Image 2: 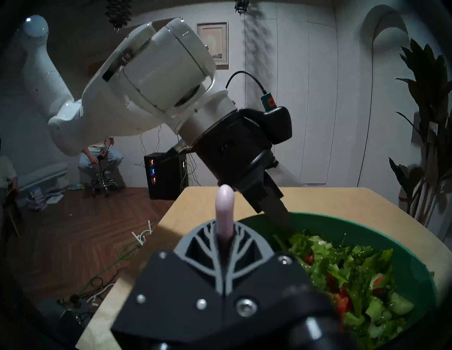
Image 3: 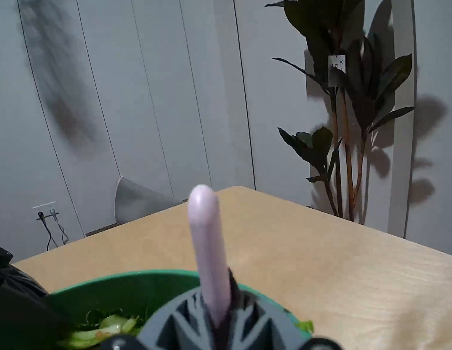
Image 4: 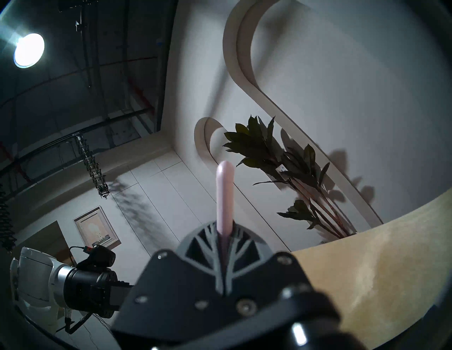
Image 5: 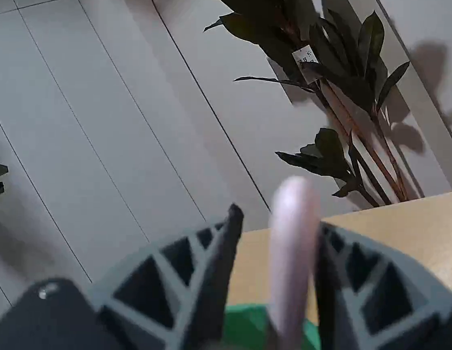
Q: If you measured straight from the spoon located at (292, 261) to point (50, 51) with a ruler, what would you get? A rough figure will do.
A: roughly 267 cm
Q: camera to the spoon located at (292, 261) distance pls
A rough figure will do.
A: It's 9 cm away.
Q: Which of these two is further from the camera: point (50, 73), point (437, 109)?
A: Point (50, 73), it's more distant.
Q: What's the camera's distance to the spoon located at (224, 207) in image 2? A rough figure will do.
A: Roughly 9 cm.
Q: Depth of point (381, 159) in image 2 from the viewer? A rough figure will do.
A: 155 cm or so.
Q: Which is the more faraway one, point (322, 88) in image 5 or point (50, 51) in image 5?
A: Point (50, 51) in image 5 is more distant.
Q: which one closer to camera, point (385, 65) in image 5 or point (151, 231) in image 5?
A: Point (385, 65) in image 5 is in front.
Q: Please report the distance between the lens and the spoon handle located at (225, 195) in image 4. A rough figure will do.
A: Its depth is about 10 cm.
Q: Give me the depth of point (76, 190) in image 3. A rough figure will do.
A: I'd say 211 cm.
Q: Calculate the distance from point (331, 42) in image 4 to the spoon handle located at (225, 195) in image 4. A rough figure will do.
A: ~148 cm
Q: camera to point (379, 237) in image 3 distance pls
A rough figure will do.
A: Depth: 35 cm.
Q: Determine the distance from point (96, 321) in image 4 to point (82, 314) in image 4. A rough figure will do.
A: Close to 26 cm.
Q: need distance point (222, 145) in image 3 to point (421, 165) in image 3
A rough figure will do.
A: I'd say 148 cm.
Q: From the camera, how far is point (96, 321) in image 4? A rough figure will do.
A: The camera is 152 cm from point (96, 321) in image 4.
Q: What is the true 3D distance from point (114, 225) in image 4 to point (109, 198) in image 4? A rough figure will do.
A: Estimated: 40 cm.
